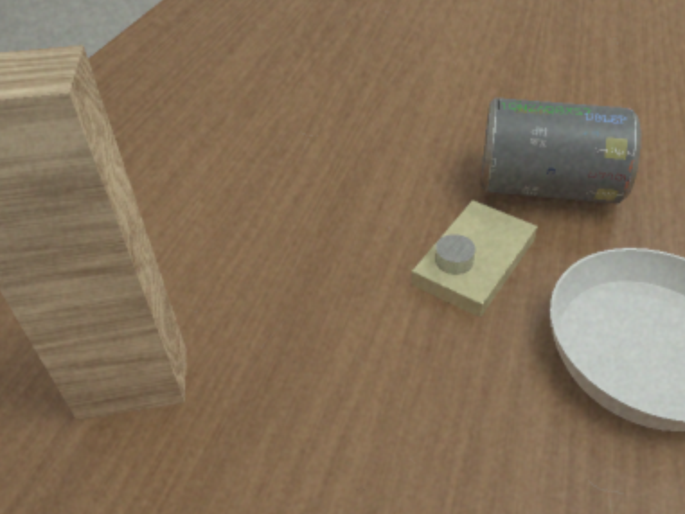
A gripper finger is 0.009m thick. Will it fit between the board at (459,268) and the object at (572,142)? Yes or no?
Yes.
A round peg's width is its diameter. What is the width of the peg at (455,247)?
Approx. 0.027m.
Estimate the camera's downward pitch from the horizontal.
Approx. 45°.
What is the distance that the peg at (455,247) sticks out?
Approx. 0.012m.
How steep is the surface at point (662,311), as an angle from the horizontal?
Approx. 0°.
